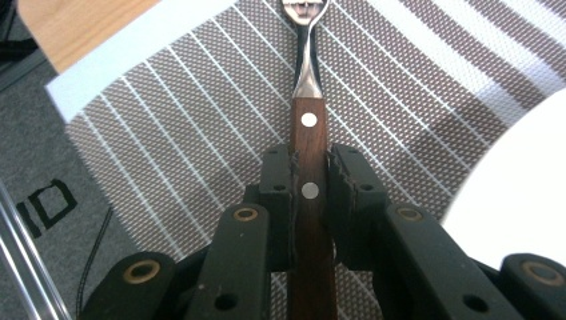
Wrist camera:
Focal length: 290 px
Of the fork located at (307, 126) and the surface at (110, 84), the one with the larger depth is the surface at (110, 84).
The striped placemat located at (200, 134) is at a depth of 5 in.
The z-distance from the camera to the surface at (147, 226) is 5 in.
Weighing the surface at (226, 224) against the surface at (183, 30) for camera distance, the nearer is the surface at (226, 224).
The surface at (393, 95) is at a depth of 5 in.
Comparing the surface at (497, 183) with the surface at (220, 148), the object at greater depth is the surface at (220, 148).
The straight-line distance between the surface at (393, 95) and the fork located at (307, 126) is 2 in.
